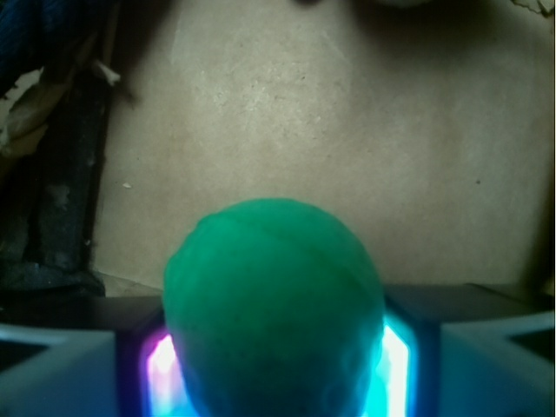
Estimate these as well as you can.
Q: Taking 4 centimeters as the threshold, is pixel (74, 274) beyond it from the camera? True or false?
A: true
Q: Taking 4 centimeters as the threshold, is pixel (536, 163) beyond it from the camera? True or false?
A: true
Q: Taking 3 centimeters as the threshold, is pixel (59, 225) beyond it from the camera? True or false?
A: true
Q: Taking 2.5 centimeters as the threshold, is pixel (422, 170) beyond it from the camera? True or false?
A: true
